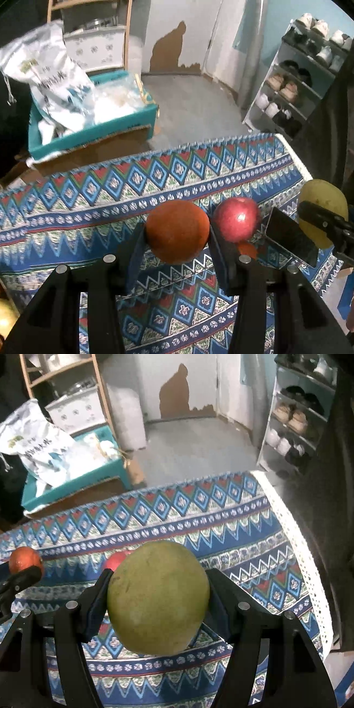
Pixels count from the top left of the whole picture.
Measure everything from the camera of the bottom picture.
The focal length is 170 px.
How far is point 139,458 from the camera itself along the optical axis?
0.998 meters

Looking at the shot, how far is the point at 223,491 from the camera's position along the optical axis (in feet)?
1.000

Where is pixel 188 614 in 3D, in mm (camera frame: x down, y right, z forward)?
(42, 7, 78)

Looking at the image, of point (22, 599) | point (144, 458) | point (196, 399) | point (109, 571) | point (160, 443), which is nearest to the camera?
point (109, 571)

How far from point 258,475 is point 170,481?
61.4cm

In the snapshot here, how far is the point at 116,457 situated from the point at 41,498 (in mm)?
249

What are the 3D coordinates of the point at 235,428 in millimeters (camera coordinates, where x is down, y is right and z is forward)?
(-939, 572, 1273)

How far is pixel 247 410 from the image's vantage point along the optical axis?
108.4 centimetres

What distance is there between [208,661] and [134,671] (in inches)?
3.98

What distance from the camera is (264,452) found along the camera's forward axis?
33.81 inches

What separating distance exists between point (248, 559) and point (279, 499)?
5.71 inches

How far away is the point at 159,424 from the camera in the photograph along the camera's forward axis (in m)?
1.296

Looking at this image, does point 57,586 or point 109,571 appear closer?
point 109,571

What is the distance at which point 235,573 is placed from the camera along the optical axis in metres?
0.241

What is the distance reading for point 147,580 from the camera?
0.260 ft

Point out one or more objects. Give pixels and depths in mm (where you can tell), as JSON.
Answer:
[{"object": "dark garment", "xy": [349, 490]}, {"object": "large yellow-green pear", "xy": [158, 596], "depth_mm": 75}, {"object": "red apple", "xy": [117, 560]}, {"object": "orange", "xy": [24, 562], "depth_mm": 117}, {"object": "wooden shelf", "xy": [99, 390]}]

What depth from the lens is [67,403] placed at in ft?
1.273

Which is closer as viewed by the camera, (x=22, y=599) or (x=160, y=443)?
(x=22, y=599)
